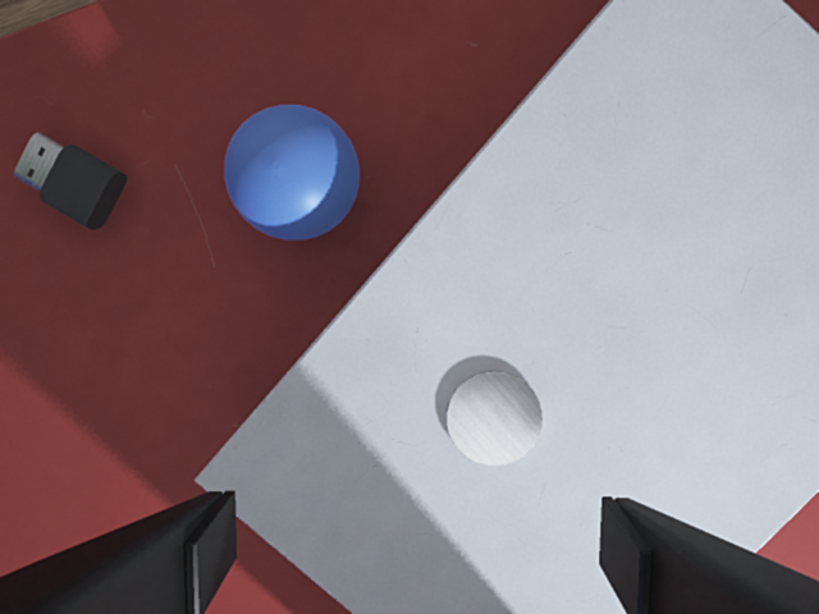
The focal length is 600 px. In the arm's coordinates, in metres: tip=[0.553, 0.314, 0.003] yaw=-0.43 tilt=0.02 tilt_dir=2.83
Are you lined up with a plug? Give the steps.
Plug: pixel (71, 179)
Going straight down, the gripper lands at: (421, 450)
Error right in the picture ~ -0.114 m
Error up in the picture ~ 0.076 m
Picture right, in the arm's axes = (cos(yaw), sin(yaw)) = (cos(-0.43), sin(-0.43)) = (0.909, -0.417)
Picture up, in the arm's axes = (-sin(yaw), cos(yaw)) = (0.417, 0.909)
Move = error right * picture right + error up * picture up = -0.114 * (0.909, -0.417) + 0.076 * (0.417, 0.909) = (-0.072, 0.117) m
Goal = tip + move = (0.553, 0.314) + (-0.072, 0.117) = (0.481, 0.431) m
Distance to move = sqrt((-0.072)**2 + 0.117**2) = 0.137 m
Lined up (within 0.02 m)? 0.137 >= 0.02, so no
